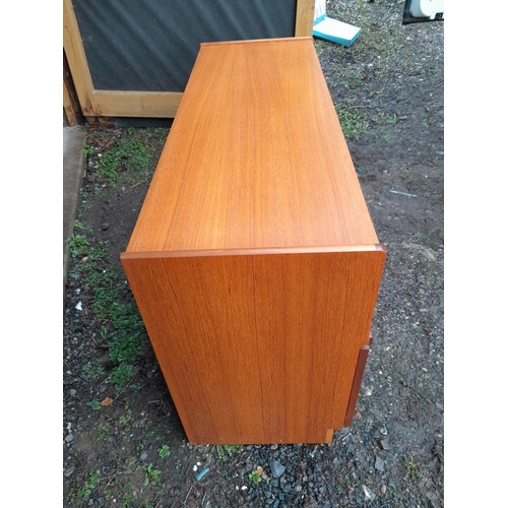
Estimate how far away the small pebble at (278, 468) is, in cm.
119.9
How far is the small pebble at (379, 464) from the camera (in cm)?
120.7
